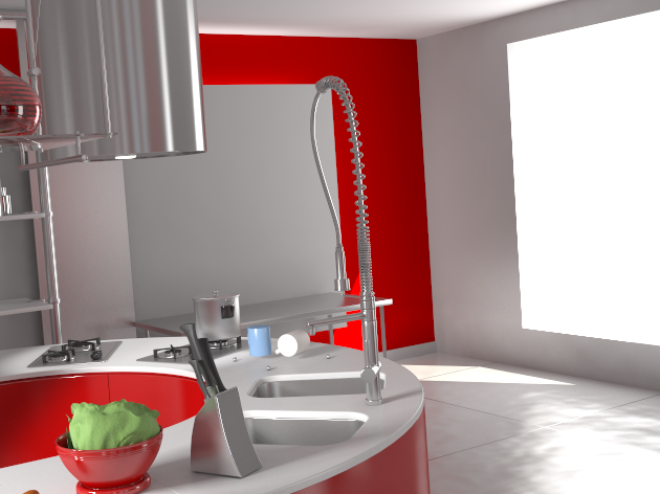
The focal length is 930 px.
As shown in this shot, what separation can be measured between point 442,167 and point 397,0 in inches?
77.7

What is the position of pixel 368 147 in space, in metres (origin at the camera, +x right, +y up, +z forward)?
(0.30, 0.80, 7.40)

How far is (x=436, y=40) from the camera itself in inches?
294

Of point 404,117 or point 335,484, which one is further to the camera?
point 404,117

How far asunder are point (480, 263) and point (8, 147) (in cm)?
572

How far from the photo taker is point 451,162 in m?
7.46

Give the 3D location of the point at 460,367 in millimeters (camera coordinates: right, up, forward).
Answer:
(992, -923, 7154)

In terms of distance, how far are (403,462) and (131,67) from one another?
5.76ft

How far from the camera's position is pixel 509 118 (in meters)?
6.90

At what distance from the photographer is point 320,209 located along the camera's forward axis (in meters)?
6.79

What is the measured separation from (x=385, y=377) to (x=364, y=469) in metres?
0.80

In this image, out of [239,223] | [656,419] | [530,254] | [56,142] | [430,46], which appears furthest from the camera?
[430,46]

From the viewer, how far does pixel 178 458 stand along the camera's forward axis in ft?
7.14

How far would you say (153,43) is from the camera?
10.9 feet

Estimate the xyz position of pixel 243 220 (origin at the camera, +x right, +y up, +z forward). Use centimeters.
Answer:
(-60, 19, 643)

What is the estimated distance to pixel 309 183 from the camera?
6733mm

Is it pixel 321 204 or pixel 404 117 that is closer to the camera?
pixel 321 204

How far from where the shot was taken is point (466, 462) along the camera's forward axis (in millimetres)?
4855

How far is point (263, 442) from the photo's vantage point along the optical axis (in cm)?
259

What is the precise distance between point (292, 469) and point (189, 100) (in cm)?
180

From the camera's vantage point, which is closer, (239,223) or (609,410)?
(609,410)

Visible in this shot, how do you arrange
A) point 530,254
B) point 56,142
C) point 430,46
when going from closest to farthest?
1. point 56,142
2. point 530,254
3. point 430,46

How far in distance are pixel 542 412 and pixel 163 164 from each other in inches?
113
